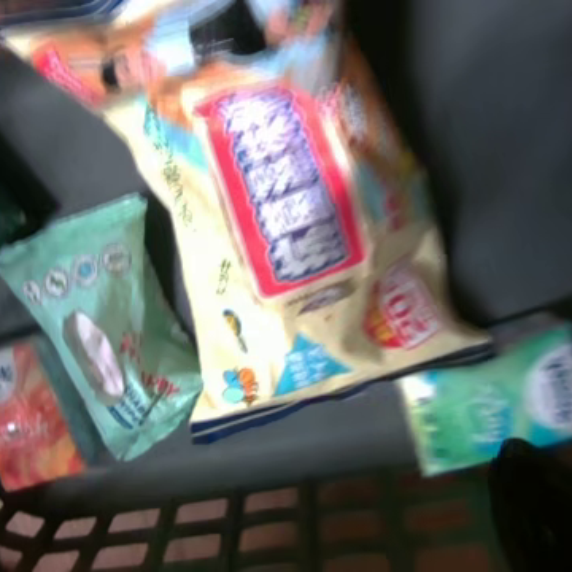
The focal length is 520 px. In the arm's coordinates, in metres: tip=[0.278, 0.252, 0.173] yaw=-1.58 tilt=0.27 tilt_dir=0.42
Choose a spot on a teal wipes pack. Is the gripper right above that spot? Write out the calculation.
Teal wipes pack: at (77, 272)
Going straight down, the gripper lands at: (266, 319)
Error right in the image ≈ -0.086 m
Error up in the image ≈ 0.010 m
Image right, in the arm's axes = (cos(yaw), sin(yaw)) = (cos(-1.58), sin(-1.58)) = (-0.009, -1.000)
Image up, in the arm's axes = (-sin(yaw), cos(yaw)) = (1.000, -0.009)
Move = error right × image right + error up × image up = -0.086 × (-0.009, -1.000) + 0.010 × (1.000, -0.009) = (0.011, 0.086) m
Goal = tip + move = (0.278, 0.252) + (0.011, 0.086) = (0.289, 0.338) m
Distance to move = √(0.011² + 0.086²) = 0.087 m
Lined up (within 0.02 m)? 0.087 ≥ 0.02, so no
